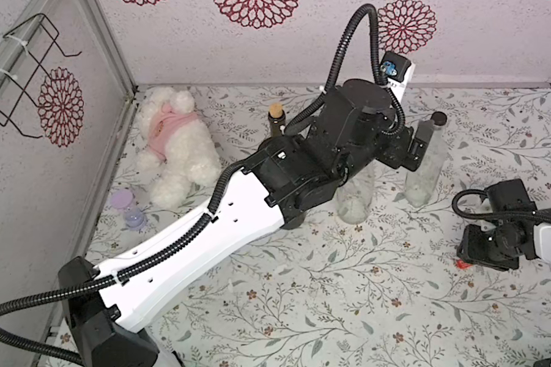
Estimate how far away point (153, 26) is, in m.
1.125
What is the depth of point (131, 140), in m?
1.127
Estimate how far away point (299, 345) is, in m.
0.822
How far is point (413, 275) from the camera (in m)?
0.908
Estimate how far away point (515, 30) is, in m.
1.156
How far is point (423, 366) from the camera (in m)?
0.802
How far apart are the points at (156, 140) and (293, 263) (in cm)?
41.8
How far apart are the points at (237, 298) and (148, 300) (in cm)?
48.7
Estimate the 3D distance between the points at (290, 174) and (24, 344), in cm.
31.9
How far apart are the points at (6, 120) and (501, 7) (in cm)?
105.2
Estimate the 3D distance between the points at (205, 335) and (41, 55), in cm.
59.4
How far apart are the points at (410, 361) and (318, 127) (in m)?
0.540
